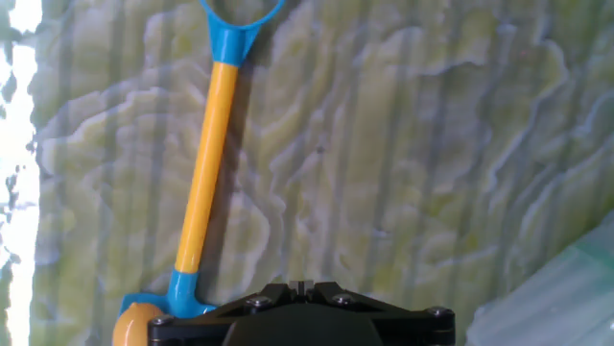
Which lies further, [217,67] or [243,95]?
[243,95]

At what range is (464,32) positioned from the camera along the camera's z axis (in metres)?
0.385

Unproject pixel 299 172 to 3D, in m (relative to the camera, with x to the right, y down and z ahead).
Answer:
(-0.009, 0.003, 0.387)

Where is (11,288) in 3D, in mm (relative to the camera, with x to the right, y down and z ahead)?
(-264, 106, 383)

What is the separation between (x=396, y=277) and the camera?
15.61 inches

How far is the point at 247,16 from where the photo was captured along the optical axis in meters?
0.374

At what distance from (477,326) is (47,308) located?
0.388 m

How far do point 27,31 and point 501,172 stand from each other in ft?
1.409

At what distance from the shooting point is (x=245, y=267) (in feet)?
1.281

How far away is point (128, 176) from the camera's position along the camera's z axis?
380 mm

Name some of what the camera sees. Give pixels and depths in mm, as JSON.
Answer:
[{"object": "shaft", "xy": [207, 163], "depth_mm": 359}]

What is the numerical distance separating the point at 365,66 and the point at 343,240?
0.513 feet

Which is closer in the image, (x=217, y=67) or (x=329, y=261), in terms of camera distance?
(x=217, y=67)

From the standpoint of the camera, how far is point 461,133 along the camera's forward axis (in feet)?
1.283

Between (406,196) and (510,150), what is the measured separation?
0.104 m

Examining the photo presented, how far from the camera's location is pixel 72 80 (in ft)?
1.217

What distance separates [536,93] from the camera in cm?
39.2
